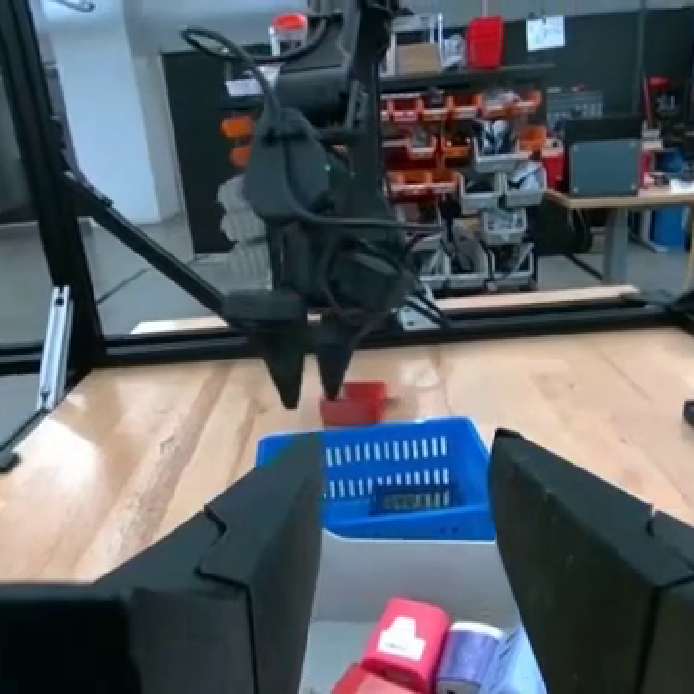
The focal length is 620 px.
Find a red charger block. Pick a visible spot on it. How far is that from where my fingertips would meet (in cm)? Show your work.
Where the fingertips would meet: pixel (404, 456), depth ~ 10.9 cm
Red charger block: pixel (411, 633), depth ~ 29.5 cm
Ahead = object depth - fingertip depth = 29.5 - 10.9 = 18.6 cm
Right of the fingertips ~ 2.2 cm
Down from the fingertips ~ 11.6 cm
Total distance = sqrt(ahead**2 + right**2 + down**2) = sqrt(18.6**2 + 2.2**2 + 11.6**2) = 22.0 cm
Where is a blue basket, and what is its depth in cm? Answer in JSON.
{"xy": [403, 465], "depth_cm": 44.3}
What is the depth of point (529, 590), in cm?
8.7
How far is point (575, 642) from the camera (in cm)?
7.4
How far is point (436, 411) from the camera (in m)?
0.577
